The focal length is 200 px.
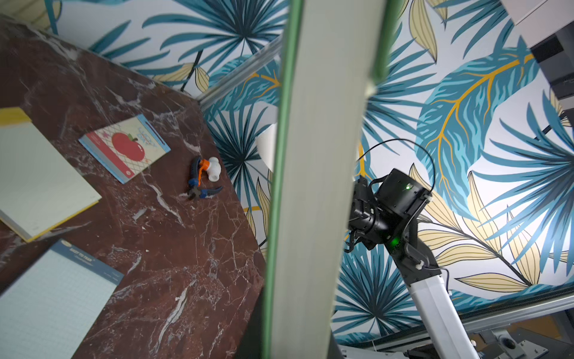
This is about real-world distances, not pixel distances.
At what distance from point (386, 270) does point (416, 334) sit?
0.20 metres

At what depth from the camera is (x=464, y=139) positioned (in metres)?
0.59

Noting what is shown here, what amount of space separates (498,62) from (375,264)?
0.66 meters

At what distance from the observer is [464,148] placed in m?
0.59

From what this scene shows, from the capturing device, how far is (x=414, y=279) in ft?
1.08

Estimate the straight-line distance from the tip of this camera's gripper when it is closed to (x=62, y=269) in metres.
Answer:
0.32

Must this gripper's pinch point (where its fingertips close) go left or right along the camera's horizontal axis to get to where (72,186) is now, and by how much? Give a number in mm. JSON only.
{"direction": "left", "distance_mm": 311}

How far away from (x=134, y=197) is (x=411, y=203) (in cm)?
49.9

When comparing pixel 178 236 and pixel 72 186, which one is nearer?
pixel 72 186

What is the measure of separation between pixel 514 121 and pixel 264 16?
767mm

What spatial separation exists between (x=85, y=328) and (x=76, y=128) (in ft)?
0.95

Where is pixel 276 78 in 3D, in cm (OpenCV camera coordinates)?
(-3.6, -34.6, 74.2)

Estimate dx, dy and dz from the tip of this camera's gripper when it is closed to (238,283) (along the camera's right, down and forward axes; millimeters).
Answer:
(-128, 215, 450)

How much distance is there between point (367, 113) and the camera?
0.66 meters

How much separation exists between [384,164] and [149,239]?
0.66 meters

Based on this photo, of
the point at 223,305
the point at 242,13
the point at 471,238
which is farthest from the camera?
the point at 471,238

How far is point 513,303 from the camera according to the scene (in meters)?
0.59

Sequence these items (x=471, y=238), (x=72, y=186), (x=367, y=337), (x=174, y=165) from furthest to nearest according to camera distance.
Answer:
(x=367, y=337)
(x=471, y=238)
(x=174, y=165)
(x=72, y=186)

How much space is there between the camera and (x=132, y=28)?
17.91 inches

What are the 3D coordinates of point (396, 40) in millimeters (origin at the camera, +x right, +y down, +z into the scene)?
(340, -398, 616)

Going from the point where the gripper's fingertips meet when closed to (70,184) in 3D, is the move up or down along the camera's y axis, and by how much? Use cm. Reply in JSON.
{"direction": "up", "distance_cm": 4.3}

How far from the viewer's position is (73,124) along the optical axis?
0.34m

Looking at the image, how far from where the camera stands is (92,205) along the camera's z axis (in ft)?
1.04

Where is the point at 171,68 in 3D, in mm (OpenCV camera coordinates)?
(-345, -309, 604)

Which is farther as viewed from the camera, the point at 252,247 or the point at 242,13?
the point at 252,247

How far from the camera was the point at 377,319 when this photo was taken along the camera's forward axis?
70.0 centimetres

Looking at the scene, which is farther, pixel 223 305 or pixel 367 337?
pixel 367 337
